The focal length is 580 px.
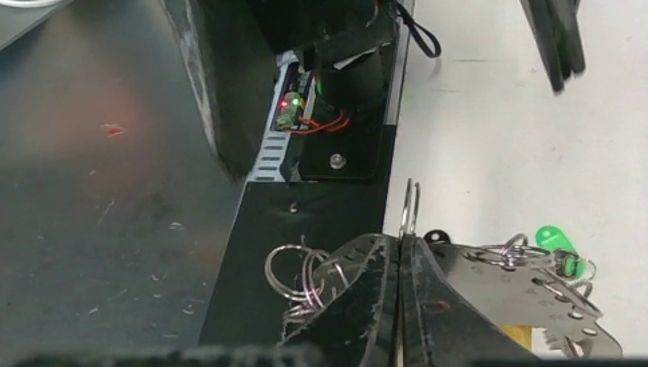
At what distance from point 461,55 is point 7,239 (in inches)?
17.56

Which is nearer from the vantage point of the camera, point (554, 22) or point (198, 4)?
point (554, 22)

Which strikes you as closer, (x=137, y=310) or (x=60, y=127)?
(x=137, y=310)

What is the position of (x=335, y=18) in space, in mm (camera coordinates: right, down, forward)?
(5, -57, 199)

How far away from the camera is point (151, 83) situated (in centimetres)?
62.2

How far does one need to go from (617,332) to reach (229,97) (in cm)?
34.6

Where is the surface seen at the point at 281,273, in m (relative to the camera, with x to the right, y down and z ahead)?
(-0.031, 0.071, 0.466)

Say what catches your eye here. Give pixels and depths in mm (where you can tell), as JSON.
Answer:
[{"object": "green-capped key", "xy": [556, 243], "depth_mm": 426}, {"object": "metal shelf", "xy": [40, 190], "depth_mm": 570}, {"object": "band", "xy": [536, 303]}, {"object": "small split ring", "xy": [411, 208]}]

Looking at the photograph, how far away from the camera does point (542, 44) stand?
0.401 feet

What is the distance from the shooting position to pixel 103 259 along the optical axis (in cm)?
51.3

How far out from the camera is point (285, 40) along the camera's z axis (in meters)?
0.204

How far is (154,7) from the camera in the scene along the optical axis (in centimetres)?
69.2

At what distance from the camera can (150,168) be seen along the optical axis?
1.835 feet

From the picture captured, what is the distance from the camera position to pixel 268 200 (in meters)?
0.509

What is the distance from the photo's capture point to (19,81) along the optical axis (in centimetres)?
66.6

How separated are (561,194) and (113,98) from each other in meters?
0.450

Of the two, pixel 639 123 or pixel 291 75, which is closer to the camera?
pixel 639 123

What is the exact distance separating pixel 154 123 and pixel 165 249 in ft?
0.474
